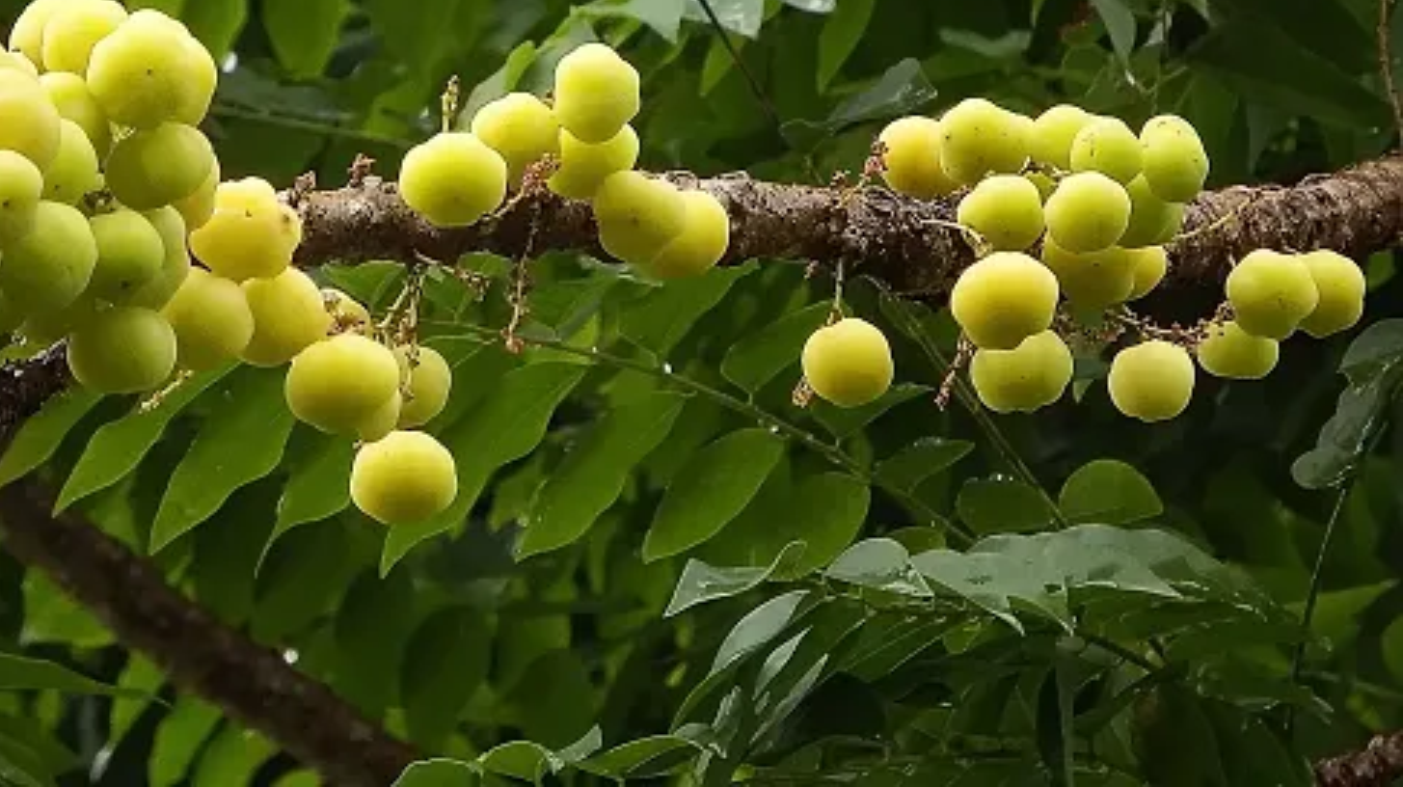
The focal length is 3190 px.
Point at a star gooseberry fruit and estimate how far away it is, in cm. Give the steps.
Pixel: (452, 180)
Edge pixels: (397, 180), (504, 180)
Size in pixels = 504 - 397 = 107 px
Real size: about 2.0 cm
Depth = focal length * real size / size in pixels = 3190 * 2.0 / 107 = 59.6 cm
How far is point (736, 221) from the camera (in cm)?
66.6
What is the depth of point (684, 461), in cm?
91.4
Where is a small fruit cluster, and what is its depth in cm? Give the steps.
Pixel: (571, 169)
Edge pixels: (412, 149), (727, 215)
Size in pixels = sqrt((727 - 412)^2 + (215 - 149)^2) = 322 px
Real size: about 6.4 cm
Depth = focal length * real size / size in pixels = 3190 * 6.4 / 322 = 63.4 cm
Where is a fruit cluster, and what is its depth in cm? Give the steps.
Pixel: (1074, 256)
Edge pixels: (825, 325), (1363, 290)
Size in pixels = sqrt((1363 - 825)^2 + (325 - 290)^2) = 539 px
Real size: about 11.4 cm
Depth = focal length * real size / size in pixels = 3190 * 11.4 / 539 = 67.5 cm
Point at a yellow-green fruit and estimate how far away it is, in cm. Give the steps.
Pixel: (339, 383)
Edge pixels: (287, 400), (394, 360)
Size in pixels = sqrt((394 - 287)^2 + (400 - 360)^2) = 114 px
Real size: about 2.2 cm
Depth = focal length * real size / size in pixels = 3190 * 2.2 / 114 = 61.6 cm
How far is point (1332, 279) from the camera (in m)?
0.703
